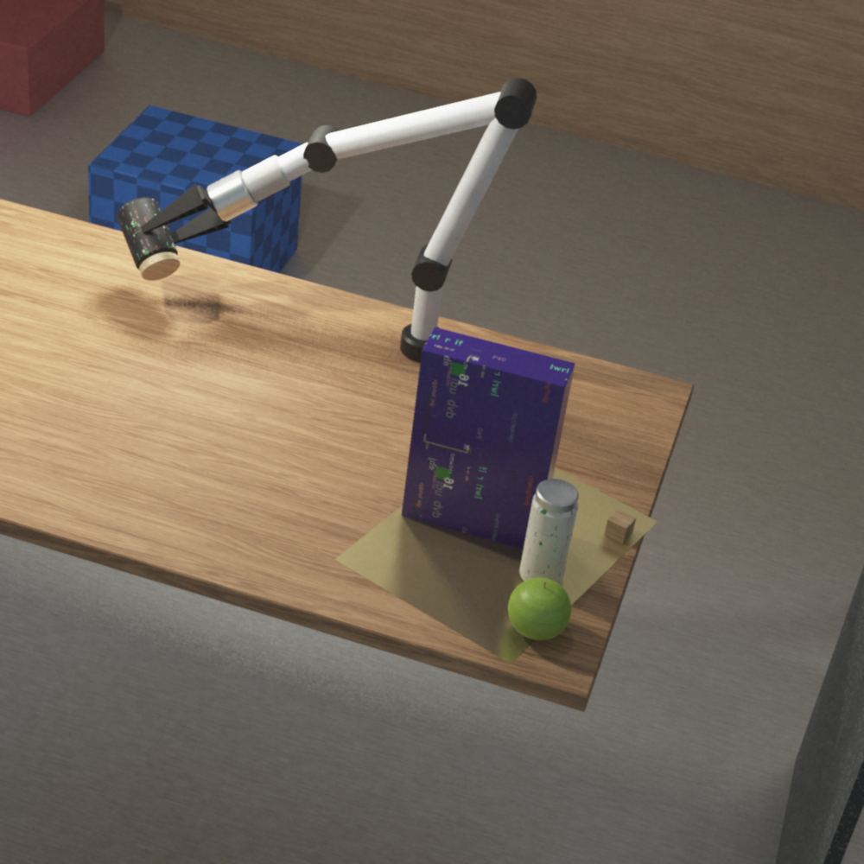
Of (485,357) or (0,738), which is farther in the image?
(0,738)

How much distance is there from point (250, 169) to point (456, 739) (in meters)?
1.09

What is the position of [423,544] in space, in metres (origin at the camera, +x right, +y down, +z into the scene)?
(-0.011, 0.154, 2.368)

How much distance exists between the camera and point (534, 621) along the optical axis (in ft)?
7.22

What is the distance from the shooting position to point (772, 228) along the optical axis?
463.1 cm

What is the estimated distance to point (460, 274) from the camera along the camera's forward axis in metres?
4.29

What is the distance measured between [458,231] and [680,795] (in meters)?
1.12

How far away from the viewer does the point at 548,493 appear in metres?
2.24

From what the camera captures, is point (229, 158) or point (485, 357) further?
point (229, 158)

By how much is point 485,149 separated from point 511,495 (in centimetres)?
50.9

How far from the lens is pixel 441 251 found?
2.59 metres

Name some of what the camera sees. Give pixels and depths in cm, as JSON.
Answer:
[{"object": "jar", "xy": [549, 530], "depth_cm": 225.2}, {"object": "box", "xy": [483, 435], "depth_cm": 228.7}]

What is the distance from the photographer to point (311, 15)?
500.0cm

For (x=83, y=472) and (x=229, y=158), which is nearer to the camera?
(x=83, y=472)

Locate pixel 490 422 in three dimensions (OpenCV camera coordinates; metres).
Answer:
(0.076, -0.012, 2.272)

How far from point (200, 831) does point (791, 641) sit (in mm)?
1224

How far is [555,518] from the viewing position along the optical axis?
223.9 centimetres

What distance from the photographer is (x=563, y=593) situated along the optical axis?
7.290 ft
